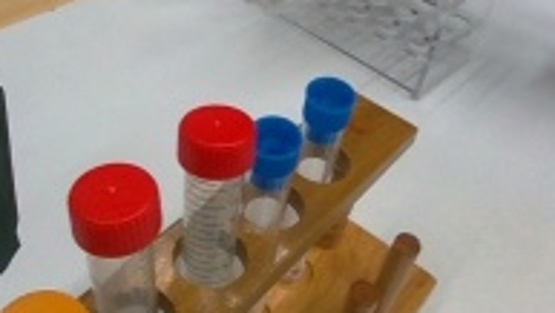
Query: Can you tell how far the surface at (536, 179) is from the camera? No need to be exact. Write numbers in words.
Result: thirty-seven centimetres
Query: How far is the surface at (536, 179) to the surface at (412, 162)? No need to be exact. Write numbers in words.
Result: seven centimetres
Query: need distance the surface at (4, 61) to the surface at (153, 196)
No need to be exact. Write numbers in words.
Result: twenty-eight centimetres
